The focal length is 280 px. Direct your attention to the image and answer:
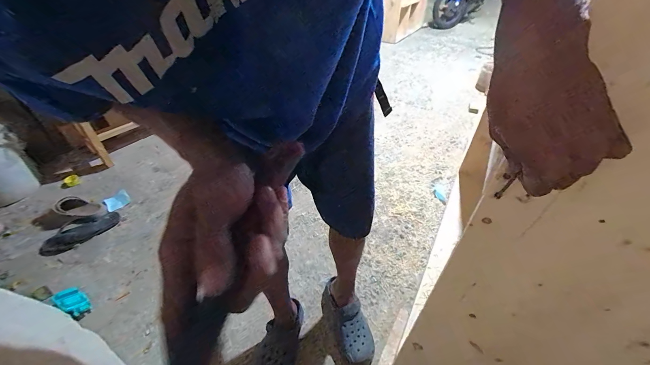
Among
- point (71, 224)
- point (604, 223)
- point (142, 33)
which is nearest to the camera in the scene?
point (142, 33)

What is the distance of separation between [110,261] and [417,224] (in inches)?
49.67

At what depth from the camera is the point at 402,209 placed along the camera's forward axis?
1.326 metres

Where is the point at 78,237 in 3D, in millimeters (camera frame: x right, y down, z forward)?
(-1044, 234, 1183)

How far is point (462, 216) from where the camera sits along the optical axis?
1158mm

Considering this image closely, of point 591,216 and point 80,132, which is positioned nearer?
point 591,216

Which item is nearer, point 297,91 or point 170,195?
point 297,91

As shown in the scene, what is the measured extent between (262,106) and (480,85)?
2.591m

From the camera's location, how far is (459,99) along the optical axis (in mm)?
2157

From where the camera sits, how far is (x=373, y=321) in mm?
951

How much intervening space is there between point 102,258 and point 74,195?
0.443 metres

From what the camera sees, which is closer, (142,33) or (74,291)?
(142,33)

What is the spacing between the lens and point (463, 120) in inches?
75.99

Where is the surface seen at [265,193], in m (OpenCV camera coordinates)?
(-0.047, 0.008, 0.219)

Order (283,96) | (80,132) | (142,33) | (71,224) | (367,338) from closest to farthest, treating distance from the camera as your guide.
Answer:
(142,33) → (283,96) → (367,338) → (71,224) → (80,132)

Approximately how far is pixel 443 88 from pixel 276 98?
2433 millimetres

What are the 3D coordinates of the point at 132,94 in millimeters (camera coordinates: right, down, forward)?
(-148, -68, 215)

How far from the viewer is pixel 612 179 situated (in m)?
0.273

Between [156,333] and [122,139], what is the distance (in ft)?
3.648

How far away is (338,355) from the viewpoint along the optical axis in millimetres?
883

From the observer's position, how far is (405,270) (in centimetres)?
109.1

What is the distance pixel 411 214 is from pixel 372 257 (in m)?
0.312

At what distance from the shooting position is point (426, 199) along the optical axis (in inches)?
53.81
